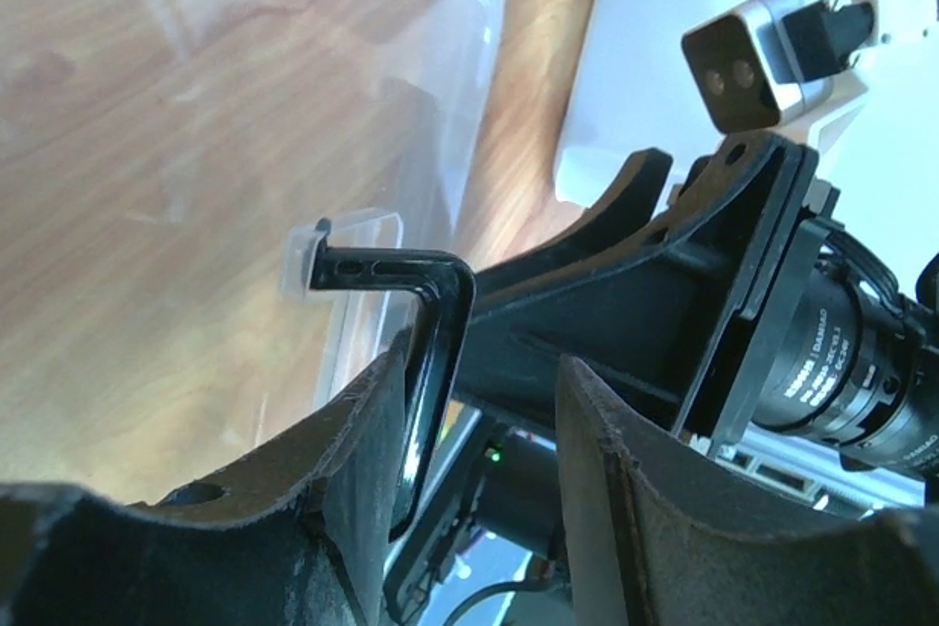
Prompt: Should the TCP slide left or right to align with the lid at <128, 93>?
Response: left

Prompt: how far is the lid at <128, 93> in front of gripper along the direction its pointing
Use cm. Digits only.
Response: 1.7

